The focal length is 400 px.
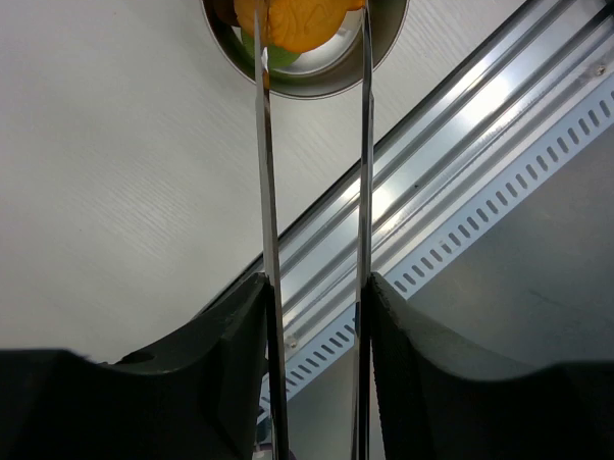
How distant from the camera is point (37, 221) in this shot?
12.30 inches

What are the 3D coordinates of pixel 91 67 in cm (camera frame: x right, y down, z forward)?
(-14.7, -11.1, 27.2)

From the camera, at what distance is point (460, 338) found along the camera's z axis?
0.086 meters

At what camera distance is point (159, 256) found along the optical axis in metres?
0.339

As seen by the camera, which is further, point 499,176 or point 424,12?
point 499,176

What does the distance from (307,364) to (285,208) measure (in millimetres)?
175

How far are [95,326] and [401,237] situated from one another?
28.8cm

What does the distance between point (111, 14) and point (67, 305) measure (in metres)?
0.238

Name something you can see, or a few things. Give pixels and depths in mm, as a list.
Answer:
- lunch box (306,85): 263 mm

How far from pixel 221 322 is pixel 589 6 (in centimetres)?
36.2

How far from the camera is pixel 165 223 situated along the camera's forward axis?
0.327m

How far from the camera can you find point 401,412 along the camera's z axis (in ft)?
0.283

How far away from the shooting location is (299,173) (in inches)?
12.73

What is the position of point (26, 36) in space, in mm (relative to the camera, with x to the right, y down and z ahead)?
(-183, -126, 260)

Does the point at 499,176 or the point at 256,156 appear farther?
the point at 499,176

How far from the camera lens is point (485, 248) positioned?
378mm

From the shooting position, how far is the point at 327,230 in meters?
0.348

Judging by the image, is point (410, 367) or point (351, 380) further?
point (351, 380)
